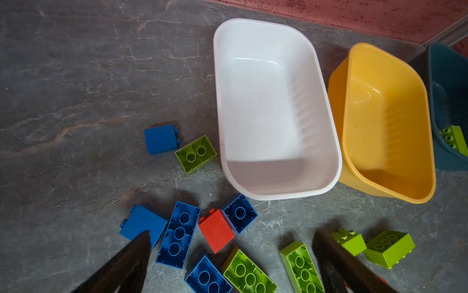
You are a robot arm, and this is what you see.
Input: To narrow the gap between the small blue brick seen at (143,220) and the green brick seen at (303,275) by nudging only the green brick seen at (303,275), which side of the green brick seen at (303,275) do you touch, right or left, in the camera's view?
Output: Right
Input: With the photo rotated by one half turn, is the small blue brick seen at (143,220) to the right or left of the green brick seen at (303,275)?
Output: Right
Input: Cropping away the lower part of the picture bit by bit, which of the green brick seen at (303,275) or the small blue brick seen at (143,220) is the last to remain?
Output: The small blue brick
